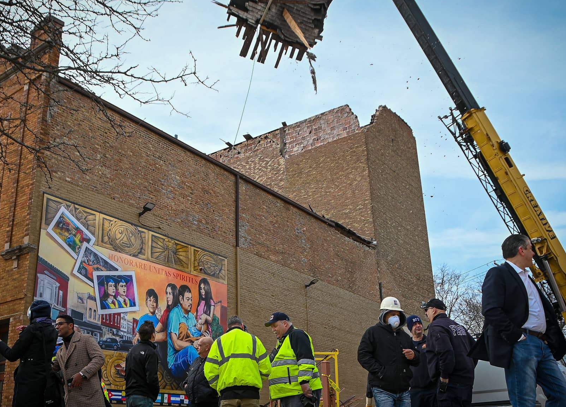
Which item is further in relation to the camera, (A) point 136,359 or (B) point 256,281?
(B) point 256,281

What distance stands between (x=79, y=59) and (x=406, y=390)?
573 cm

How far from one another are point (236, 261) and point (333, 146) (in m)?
11.4

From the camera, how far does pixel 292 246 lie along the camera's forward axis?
19659 millimetres

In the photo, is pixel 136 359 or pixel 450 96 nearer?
pixel 136 359

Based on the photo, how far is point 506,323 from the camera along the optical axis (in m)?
4.56

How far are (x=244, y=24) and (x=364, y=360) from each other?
5.29 meters

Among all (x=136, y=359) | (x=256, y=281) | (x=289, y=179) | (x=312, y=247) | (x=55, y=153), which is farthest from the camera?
(x=289, y=179)

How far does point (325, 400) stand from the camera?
8.16m

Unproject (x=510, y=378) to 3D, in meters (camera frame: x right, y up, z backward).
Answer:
(1.73, -1.32, -4.59)

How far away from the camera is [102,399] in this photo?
6.55 m

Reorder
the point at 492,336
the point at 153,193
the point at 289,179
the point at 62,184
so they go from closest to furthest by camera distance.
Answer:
the point at 492,336 < the point at 62,184 < the point at 153,193 < the point at 289,179

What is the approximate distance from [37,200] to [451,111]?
11385 millimetres

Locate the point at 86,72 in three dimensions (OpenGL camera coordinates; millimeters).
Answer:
(-2542, 1690, -7559)

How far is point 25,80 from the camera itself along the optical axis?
13.0 metres

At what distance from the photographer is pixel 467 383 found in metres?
6.13

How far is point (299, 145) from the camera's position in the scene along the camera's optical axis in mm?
27687

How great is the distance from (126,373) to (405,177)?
22.9m

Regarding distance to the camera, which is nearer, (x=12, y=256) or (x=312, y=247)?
(x=12, y=256)

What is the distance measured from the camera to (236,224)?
17.3m

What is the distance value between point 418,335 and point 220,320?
8.65 meters

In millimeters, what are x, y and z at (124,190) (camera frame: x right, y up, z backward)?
(-3744, 318, -13892)

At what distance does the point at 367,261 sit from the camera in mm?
23779
